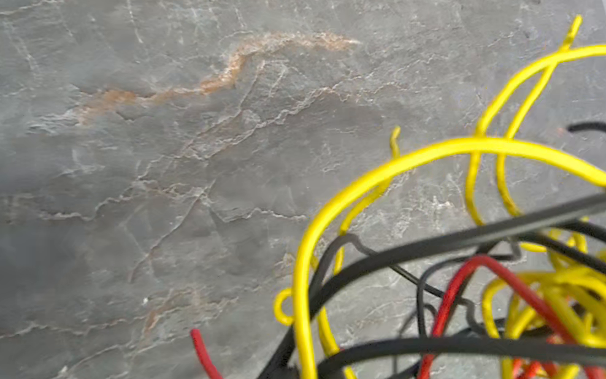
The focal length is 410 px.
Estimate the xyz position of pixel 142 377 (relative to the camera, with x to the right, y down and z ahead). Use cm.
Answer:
(-6.3, 6.8, 16.7)

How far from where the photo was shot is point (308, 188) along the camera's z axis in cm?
22.7

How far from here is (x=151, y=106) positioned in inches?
7.27

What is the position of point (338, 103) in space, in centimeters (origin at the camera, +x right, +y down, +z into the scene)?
(2.2, -5.0, 25.1)

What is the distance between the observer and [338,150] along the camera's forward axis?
243mm

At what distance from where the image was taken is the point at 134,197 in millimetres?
175

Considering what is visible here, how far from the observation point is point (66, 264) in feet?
0.517

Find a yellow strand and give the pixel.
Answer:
(300, 290)

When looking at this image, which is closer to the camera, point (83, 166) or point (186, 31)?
point (83, 166)

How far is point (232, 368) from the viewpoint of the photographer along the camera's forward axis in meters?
0.188

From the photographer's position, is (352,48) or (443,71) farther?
(443,71)

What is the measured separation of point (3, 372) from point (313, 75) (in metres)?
0.190

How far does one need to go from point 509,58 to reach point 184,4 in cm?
31.4

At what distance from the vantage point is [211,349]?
0.603ft

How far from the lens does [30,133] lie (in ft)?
0.512

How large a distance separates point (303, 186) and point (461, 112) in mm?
167

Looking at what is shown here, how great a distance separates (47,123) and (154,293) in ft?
0.250

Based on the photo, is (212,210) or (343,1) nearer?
(212,210)
